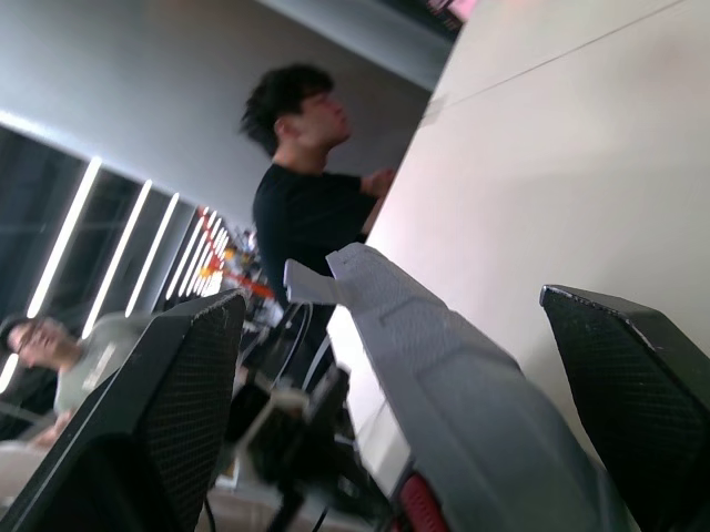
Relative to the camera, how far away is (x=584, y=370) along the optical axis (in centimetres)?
8.5

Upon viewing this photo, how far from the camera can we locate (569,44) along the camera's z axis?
0.355 meters

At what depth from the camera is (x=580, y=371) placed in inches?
3.37

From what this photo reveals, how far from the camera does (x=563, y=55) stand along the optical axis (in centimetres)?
36.2

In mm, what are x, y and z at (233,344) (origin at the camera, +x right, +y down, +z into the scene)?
(-27, 17, 95)

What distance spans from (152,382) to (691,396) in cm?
7.4

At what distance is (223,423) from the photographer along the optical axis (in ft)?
0.284

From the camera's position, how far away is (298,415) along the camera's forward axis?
295 millimetres

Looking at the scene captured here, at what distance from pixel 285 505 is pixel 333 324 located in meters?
0.499

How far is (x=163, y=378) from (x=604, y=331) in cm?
7.3

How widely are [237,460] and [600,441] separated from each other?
24.5 centimetres

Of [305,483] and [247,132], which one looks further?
[247,132]

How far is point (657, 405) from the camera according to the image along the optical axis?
2.50 inches

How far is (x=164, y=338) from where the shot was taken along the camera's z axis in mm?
68

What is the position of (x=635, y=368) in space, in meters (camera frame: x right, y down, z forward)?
(0.044, 0.016, 0.068)

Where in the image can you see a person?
[305, 212]

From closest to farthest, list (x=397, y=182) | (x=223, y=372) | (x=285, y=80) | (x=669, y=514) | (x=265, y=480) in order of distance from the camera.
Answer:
(x=669, y=514) → (x=223, y=372) → (x=265, y=480) → (x=397, y=182) → (x=285, y=80)

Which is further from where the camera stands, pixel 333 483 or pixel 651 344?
pixel 333 483
